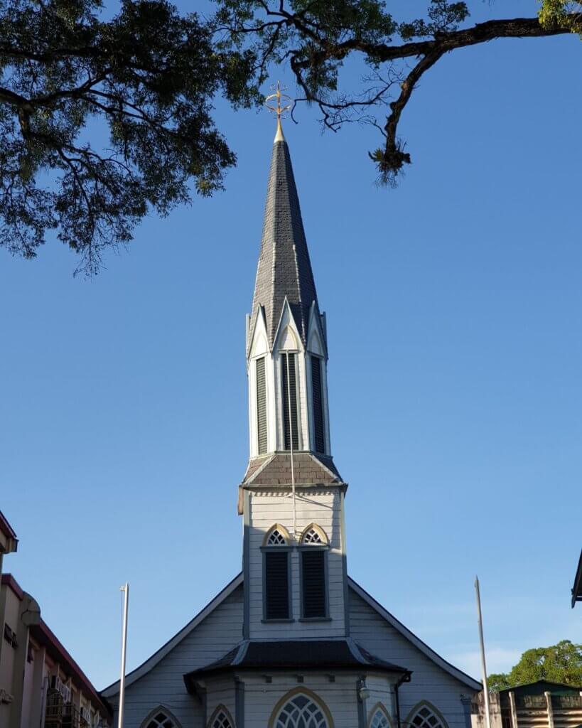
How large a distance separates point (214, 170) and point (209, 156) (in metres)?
0.21

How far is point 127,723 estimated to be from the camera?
3262 cm

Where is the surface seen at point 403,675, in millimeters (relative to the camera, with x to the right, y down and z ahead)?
(3565, 9873, 31156)

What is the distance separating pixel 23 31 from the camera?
42.5 feet

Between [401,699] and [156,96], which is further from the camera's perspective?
[401,699]

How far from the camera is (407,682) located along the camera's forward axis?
32.6m

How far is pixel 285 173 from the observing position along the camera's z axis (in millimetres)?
39344

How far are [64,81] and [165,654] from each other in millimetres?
24077

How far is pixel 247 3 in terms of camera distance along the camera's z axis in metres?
13.1

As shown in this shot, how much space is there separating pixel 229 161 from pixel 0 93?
3466mm

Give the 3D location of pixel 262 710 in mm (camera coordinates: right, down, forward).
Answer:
(-837, 10201, 28891)

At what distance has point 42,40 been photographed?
13.0 m

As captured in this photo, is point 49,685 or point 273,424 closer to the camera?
point 49,685

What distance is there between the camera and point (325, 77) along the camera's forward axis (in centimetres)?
1298

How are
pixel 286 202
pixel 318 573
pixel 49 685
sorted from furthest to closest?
pixel 286 202 → pixel 318 573 → pixel 49 685

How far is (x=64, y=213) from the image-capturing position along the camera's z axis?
1477 centimetres

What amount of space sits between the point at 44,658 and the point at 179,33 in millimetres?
17854

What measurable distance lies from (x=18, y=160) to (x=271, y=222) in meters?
24.1

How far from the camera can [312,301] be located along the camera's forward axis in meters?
36.1

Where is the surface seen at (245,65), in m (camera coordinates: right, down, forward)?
(-0.63, -4.14, 13.60)

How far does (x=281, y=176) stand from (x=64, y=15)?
2662cm

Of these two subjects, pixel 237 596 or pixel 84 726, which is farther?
pixel 237 596

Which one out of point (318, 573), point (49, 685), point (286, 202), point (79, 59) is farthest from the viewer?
point (286, 202)
